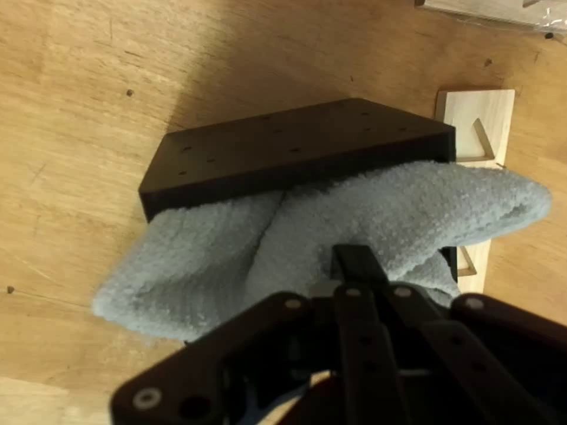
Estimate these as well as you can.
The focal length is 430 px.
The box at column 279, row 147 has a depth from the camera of 20.2cm.
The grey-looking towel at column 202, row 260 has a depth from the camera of 16.6cm.
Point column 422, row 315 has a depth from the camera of 11.6cm.
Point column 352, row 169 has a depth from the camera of 17.7cm.
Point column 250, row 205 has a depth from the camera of 17.7cm.
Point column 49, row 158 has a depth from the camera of 28.3cm.
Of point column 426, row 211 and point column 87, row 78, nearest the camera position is point column 426, row 211.
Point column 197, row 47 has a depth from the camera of 27.5cm.
